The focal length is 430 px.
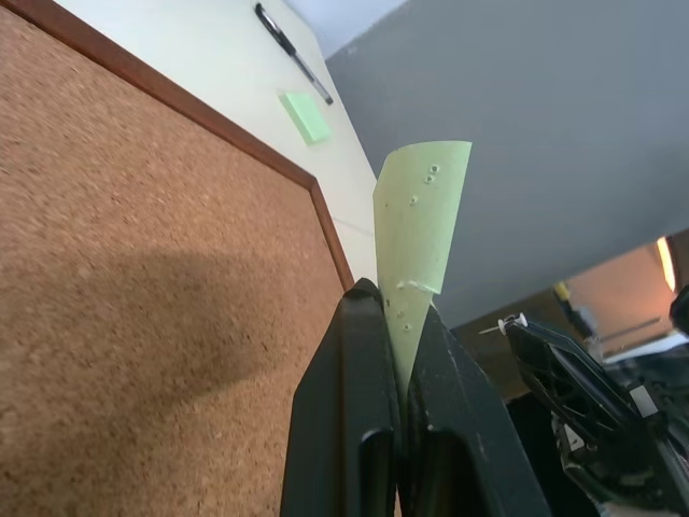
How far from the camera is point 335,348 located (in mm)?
71

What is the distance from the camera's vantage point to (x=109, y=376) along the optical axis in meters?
0.113

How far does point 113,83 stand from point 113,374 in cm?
12.3

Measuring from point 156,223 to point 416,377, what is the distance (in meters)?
0.126

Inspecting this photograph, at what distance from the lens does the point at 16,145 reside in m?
0.120

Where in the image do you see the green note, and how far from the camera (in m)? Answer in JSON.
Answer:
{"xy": [415, 231], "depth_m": 0.075}

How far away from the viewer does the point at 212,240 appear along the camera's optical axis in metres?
0.181

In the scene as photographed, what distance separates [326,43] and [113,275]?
757mm

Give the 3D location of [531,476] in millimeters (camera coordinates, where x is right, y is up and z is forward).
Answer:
(24, -28, 55)

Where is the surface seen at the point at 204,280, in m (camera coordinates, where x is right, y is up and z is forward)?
(-0.055, -0.006, 0.164)

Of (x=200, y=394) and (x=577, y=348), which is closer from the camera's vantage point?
(x=200, y=394)

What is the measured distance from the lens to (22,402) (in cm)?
9.3

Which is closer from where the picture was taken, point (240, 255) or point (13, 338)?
point (13, 338)

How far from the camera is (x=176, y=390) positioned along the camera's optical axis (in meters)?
0.130

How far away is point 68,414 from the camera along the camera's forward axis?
0.100 metres

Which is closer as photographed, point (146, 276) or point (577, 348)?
point (146, 276)

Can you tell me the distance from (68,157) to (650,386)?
0.798ft

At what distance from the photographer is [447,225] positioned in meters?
0.075
